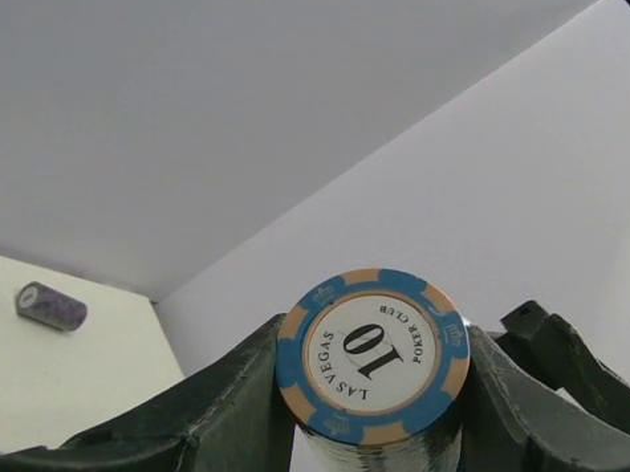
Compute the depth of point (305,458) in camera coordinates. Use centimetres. 87.2
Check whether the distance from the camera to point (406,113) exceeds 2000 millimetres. no
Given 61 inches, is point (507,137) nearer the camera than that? yes
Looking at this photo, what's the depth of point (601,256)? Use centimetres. 80.9
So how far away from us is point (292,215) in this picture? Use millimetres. 1005
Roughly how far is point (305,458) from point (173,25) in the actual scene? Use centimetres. 62.1
